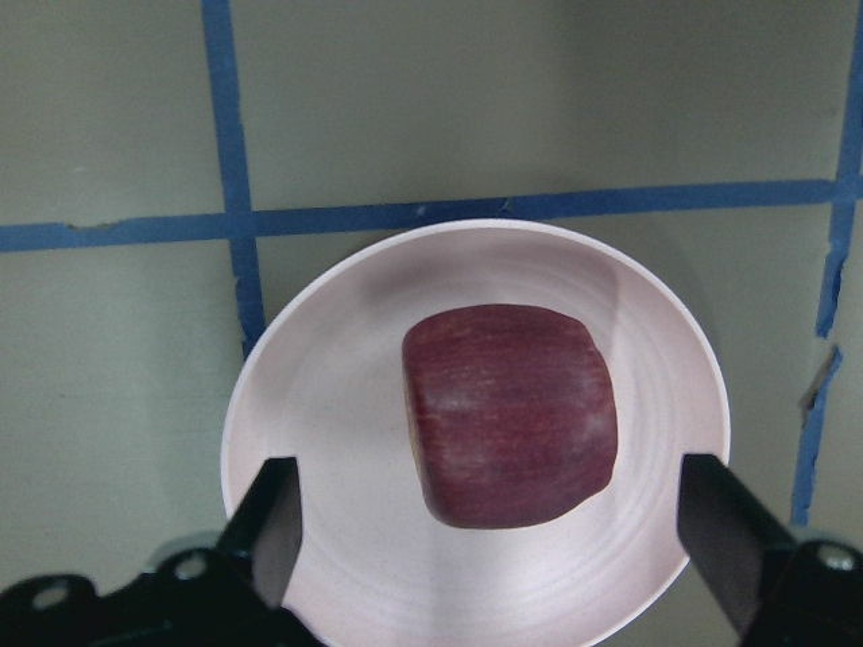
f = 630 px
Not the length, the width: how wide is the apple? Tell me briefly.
Roughly 2.5 inches.
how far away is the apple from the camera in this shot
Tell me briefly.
7.3 inches or so.
